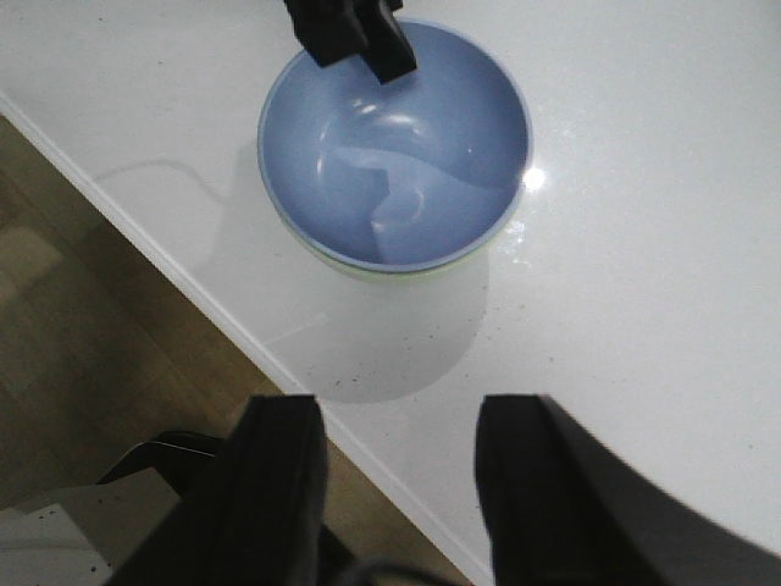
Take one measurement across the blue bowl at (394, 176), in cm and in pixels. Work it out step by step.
True span ≈ 13.3 cm
Edge pixels: (269, 190), (525, 112)
Span in pixels = sqrt((525 - 269)^2 + (190 - 112)^2) = 268 px
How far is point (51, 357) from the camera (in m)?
1.234
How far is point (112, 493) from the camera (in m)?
0.791
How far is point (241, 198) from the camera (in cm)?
37.0
